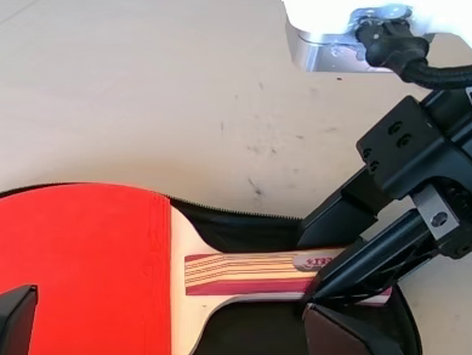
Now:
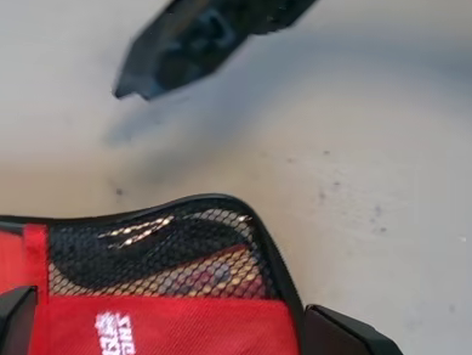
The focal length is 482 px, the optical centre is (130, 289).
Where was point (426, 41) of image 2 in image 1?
out of view
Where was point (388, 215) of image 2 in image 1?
out of view
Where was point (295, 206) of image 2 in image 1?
hidden
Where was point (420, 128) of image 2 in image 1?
out of view
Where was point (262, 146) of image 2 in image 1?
hidden
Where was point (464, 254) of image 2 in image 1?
out of view
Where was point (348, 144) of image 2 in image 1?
out of view
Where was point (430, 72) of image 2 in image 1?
out of view
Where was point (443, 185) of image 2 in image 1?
out of view
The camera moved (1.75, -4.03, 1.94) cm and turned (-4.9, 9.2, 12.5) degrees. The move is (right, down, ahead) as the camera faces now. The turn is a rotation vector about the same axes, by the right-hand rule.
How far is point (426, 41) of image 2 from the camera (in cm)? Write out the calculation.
Same point in image 1: out of view, so can't triangulate
Depth ≈ 35.7 cm
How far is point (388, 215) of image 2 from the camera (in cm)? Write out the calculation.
Same point in image 1: out of view, so can't triangulate
Depth ≈ 27.7 cm
